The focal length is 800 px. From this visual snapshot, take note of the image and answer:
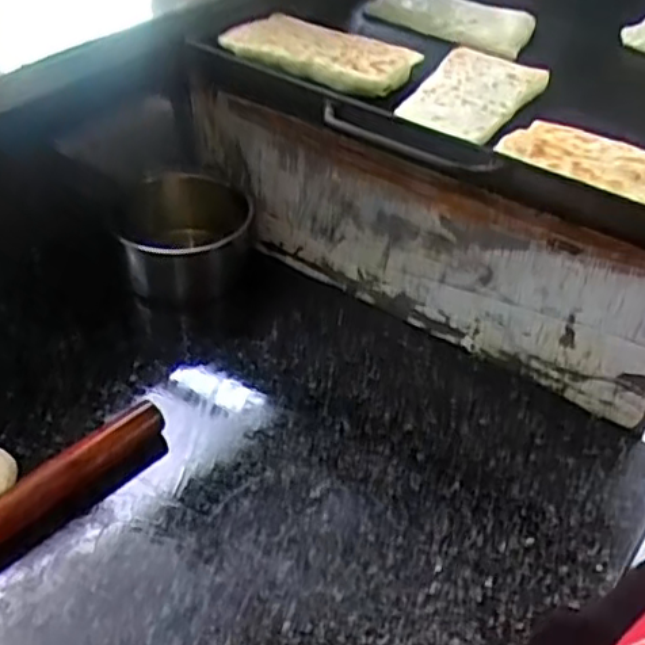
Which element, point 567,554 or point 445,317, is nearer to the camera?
point 567,554

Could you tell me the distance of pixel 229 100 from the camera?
2.410 feet

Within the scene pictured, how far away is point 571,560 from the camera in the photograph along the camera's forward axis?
582 mm

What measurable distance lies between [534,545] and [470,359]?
20.6 centimetres

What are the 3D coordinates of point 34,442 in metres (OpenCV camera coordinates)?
(-0.229, 0.096, 0.641)

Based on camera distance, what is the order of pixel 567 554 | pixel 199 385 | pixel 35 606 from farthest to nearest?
pixel 199 385 > pixel 567 554 > pixel 35 606

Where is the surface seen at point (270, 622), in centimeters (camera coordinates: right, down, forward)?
(-3.5, 20.1, 52.9)

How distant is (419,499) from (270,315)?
9.79 inches

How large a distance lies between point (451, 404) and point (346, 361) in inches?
4.13

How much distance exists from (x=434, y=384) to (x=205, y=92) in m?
0.340

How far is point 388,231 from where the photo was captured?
0.720 meters

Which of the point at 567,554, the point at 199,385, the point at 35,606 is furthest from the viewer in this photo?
the point at 199,385

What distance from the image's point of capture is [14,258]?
2.622 feet

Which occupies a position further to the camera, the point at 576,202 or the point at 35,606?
the point at 576,202

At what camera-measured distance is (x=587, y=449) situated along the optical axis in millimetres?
666

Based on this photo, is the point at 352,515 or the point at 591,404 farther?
the point at 591,404

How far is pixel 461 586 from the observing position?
0.556 m

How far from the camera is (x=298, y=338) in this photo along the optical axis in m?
0.747

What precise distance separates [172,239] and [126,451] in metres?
0.281

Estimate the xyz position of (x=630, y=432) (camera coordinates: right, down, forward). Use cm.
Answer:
(26.7, 9.6, 67.9)

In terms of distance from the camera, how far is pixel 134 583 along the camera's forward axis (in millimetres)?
546

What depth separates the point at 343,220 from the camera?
74.0 cm

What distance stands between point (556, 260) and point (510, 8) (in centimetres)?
35.3
